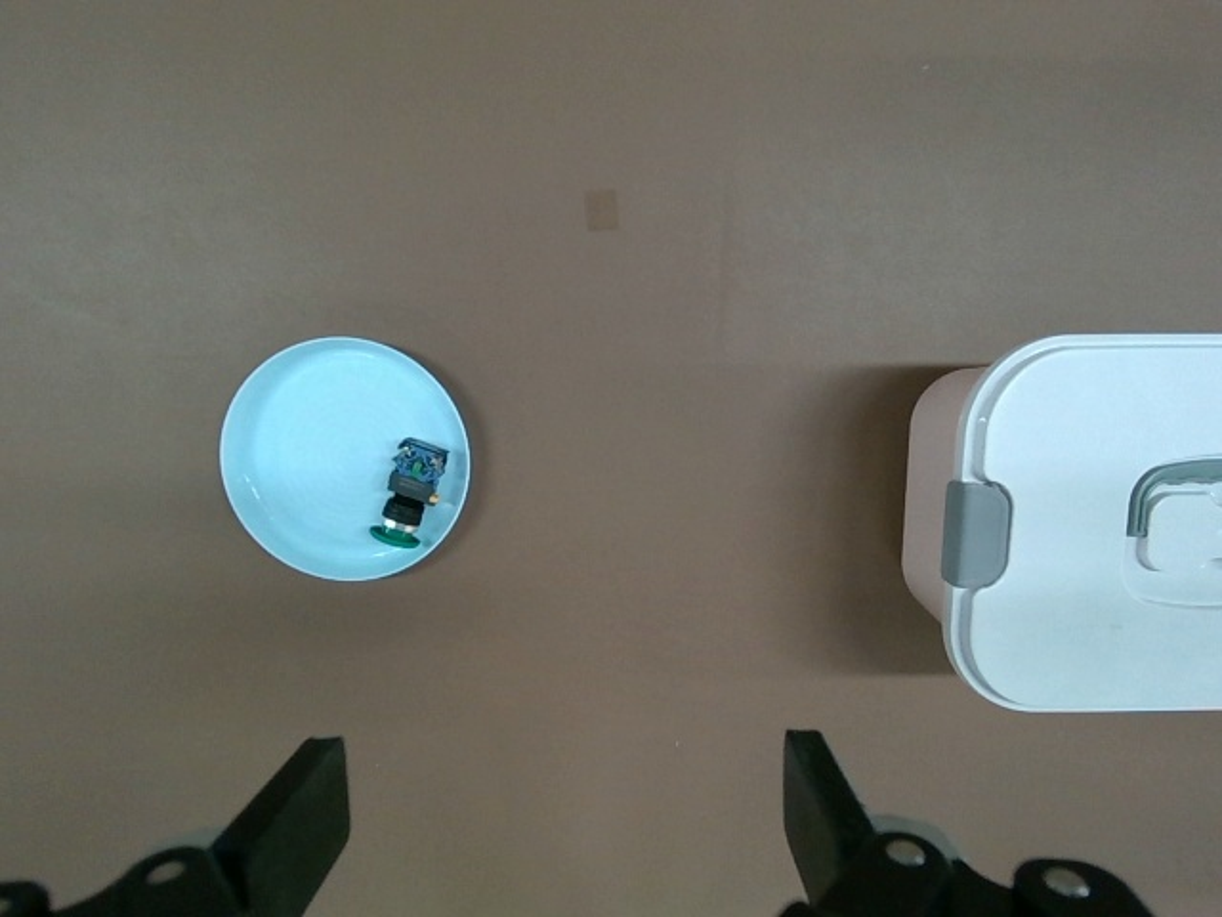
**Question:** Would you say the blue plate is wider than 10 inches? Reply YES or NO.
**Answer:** NO

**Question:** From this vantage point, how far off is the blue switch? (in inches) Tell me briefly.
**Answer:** It's about 21.5 inches away.

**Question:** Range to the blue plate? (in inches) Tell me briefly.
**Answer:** I'd say 22.3 inches.

